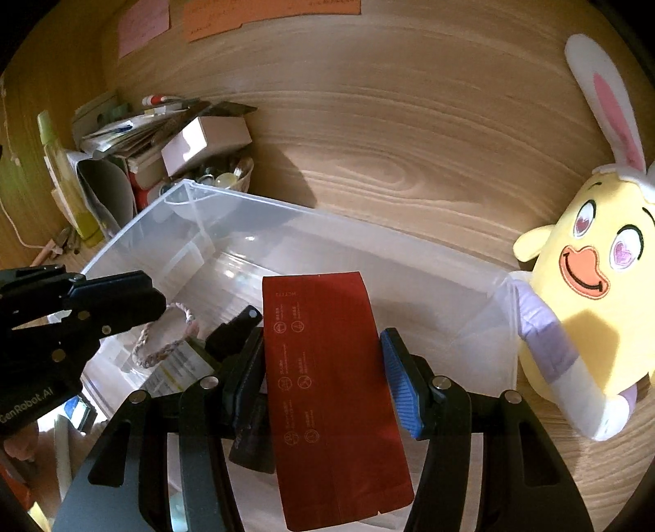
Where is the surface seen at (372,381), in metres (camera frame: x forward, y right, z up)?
(0.103, 0.022, -0.048)

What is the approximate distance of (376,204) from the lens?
0.25 metres

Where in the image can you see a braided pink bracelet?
(164, 340)

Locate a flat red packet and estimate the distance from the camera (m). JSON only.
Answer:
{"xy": [328, 368], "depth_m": 0.104}

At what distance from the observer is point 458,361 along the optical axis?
15.4cm

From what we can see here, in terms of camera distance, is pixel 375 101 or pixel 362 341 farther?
pixel 375 101

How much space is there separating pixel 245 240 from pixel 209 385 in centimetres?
14.6

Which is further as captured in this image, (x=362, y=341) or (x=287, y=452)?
(x=362, y=341)

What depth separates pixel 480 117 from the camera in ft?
0.47

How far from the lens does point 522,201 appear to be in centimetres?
17.1

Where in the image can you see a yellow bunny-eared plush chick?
(586, 307)

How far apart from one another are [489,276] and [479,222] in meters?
0.11

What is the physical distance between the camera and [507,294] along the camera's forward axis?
114 mm

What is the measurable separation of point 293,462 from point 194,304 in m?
0.16

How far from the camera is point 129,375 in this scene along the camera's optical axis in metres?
0.15

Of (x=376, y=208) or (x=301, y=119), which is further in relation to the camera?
(x=376, y=208)

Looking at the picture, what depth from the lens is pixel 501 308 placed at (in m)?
0.12

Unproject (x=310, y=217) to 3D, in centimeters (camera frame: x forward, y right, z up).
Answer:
(15.3, -0.8, 3.4)

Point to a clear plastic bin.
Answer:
[327, 218]

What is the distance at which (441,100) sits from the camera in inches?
5.93

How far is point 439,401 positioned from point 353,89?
0.23 m
